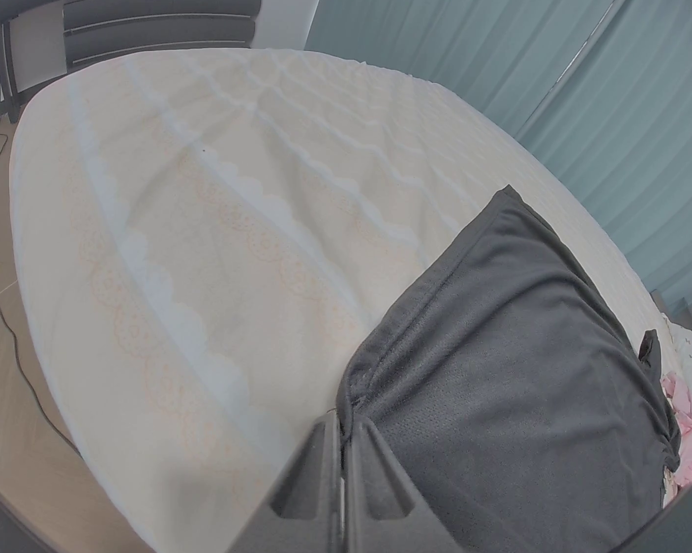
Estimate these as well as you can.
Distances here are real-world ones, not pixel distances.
Going straight from point (319,81) to point (294,380) covers 453 mm.
Between point (421,65) and point (285,210), the object deeper in the scene is point (421,65).
From the lens, point (348,169) is about 215 mm away.
Point (319,81) is farther from the camera than point (294,380) by 261 mm.
Checking point (333,52) against point (517,122), the farther from the camera turns out to be point (333,52).
